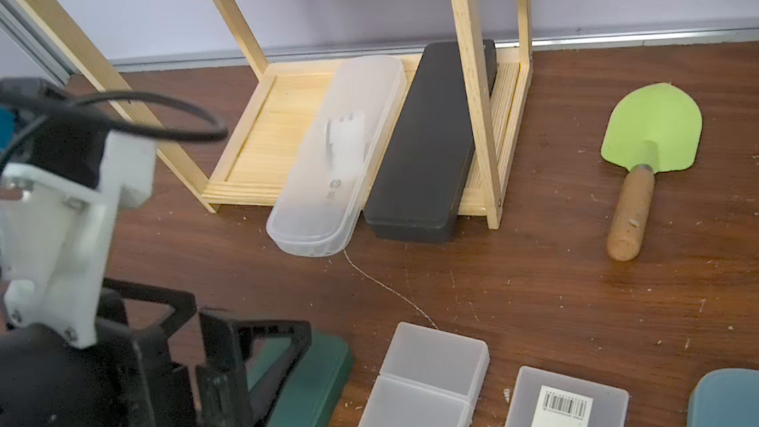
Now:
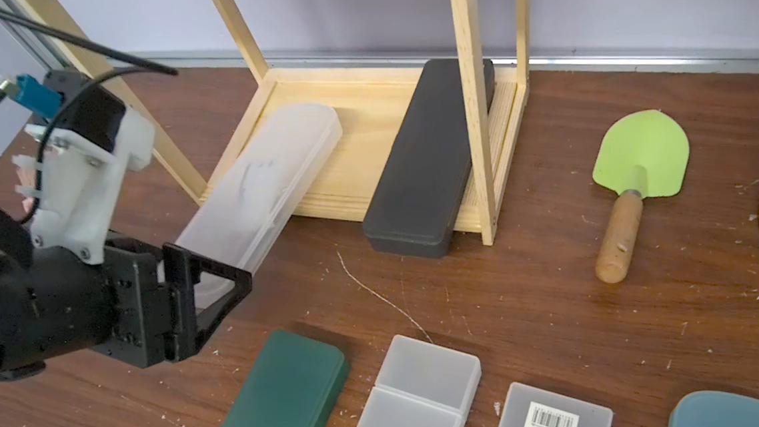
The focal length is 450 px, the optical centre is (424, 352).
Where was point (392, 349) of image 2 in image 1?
[397, 338]
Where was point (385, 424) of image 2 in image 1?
[390, 414]
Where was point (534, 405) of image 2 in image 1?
[545, 390]
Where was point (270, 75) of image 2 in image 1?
[270, 70]
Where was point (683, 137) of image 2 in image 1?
[695, 109]
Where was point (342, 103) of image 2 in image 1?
[342, 94]
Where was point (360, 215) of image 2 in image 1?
[361, 204]
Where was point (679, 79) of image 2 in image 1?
[689, 51]
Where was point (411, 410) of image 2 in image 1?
[418, 399]
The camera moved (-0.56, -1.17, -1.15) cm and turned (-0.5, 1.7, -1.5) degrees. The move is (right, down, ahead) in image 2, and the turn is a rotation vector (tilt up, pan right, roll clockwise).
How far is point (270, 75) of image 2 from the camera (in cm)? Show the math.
Same point in image 1: (270, 70)
Lens distortion: small, but non-square pixels can throw off triangulation
Depth by eye: about 50.5 cm
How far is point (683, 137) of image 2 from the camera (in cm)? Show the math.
Same point in image 1: (695, 109)
Lens distortion: small, but non-square pixels can throw off triangulation
Depth by eye: about 39.4 cm
